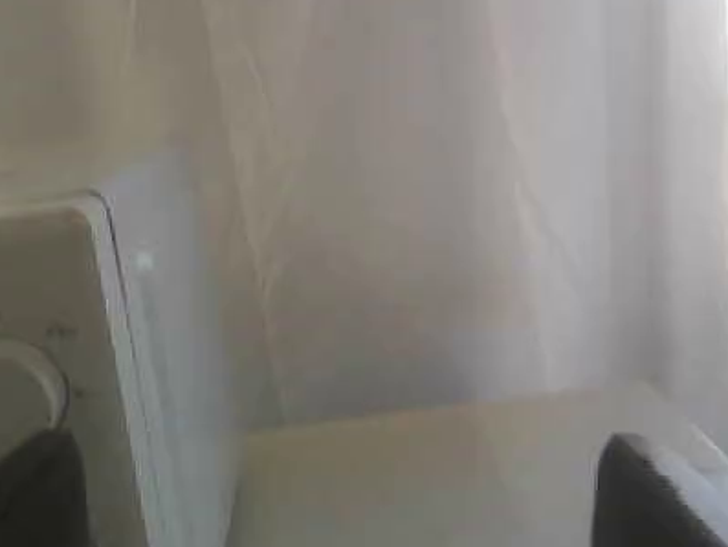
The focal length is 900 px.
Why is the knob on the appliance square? The knob isn't square; it is round.
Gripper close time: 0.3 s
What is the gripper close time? 0.3 s
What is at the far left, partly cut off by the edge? a white appliance with a round knob
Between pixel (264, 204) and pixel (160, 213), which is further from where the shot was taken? pixel (264, 204)
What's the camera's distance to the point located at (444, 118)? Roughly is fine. 75 cm
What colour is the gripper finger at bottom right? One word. Black
